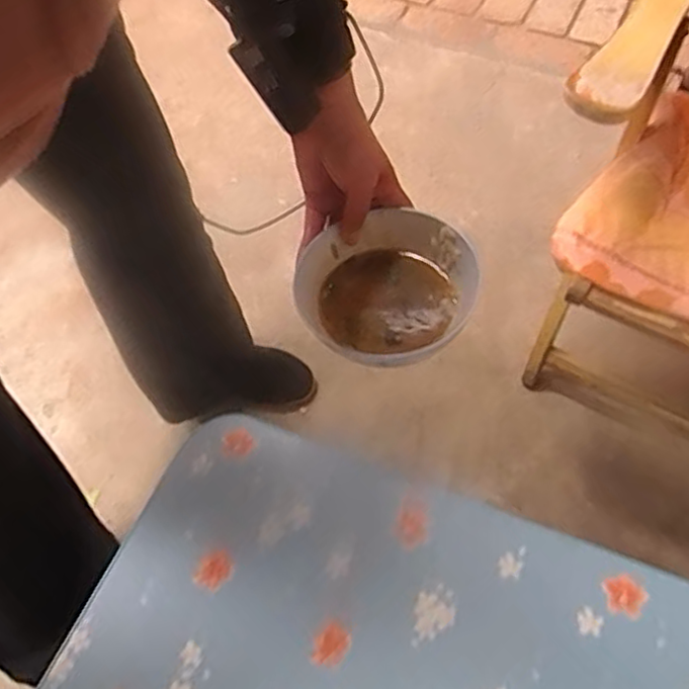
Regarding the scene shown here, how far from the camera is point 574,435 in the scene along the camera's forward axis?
3.479 ft

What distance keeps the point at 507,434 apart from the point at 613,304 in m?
0.360

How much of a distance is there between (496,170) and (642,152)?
0.547 m

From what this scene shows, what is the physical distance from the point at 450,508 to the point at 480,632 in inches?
3.49

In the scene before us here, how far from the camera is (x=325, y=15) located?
1.471 feet

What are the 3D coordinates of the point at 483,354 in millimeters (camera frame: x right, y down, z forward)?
(246, 16, 1168)

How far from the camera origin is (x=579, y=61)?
1.506 meters

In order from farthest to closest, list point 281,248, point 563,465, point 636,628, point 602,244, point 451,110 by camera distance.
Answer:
point 451,110 → point 281,248 → point 563,465 → point 602,244 → point 636,628

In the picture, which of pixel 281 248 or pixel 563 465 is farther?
pixel 281 248

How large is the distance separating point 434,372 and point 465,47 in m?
0.941

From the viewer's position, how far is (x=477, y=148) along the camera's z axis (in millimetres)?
1441

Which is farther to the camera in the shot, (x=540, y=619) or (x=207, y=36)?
(x=207, y=36)

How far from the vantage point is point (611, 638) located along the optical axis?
18.84 inches

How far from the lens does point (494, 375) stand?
113.5 centimetres

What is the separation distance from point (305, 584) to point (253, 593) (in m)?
0.038

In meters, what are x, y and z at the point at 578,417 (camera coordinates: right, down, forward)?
(0.382, 0.117, 1.078)

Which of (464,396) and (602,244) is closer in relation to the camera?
(602,244)

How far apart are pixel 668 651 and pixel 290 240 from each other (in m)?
1.037

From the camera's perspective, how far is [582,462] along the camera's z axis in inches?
40.70

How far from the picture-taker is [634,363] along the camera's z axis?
121.2 centimetres

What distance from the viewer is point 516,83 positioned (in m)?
1.504

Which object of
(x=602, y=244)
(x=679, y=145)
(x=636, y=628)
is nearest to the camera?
(x=636, y=628)

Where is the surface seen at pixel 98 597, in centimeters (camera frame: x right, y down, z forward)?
(-18.2, 18.6, 52.7)
